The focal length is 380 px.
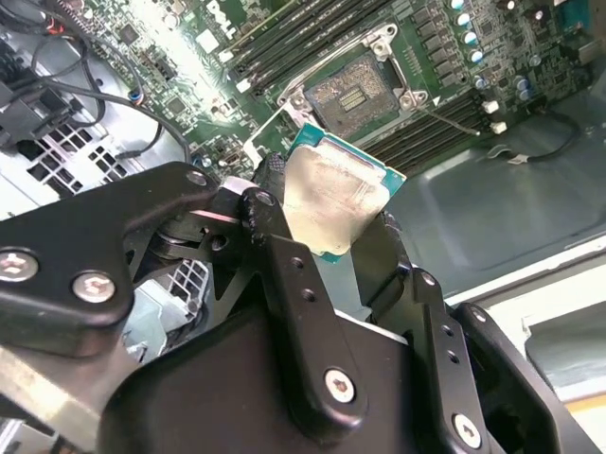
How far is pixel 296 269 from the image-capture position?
8.5cm

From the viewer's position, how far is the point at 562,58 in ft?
0.901

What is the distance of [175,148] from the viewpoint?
1.110ft

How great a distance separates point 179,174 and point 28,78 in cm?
21.5

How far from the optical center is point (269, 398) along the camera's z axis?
0.203 ft

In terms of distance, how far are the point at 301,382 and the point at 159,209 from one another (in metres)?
0.051

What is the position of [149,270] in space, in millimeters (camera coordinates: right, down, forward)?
(-39, 11, 96)

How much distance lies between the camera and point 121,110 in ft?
1.046

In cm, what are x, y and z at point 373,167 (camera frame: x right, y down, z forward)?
(2.7, -2.2, 14.1)

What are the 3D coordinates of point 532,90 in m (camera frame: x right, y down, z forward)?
(0.180, -0.105, 0.289)

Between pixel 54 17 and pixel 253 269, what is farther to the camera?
pixel 54 17

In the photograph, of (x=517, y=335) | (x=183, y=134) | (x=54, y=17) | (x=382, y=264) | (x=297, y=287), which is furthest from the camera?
(x=517, y=335)

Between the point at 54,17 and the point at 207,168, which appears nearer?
the point at 54,17

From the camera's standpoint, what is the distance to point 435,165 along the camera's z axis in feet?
1.077

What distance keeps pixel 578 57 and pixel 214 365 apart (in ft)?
1.030

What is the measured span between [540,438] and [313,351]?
0.059 m

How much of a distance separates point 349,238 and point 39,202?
0.232 metres

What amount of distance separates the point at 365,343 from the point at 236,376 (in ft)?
0.111

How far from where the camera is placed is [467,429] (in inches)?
2.64

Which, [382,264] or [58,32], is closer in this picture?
[382,264]

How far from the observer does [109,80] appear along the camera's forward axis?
0.986 ft

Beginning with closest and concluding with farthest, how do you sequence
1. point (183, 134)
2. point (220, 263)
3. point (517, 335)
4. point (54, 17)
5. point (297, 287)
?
point (297, 287), point (220, 263), point (54, 17), point (183, 134), point (517, 335)

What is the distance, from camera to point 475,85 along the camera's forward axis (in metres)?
0.282
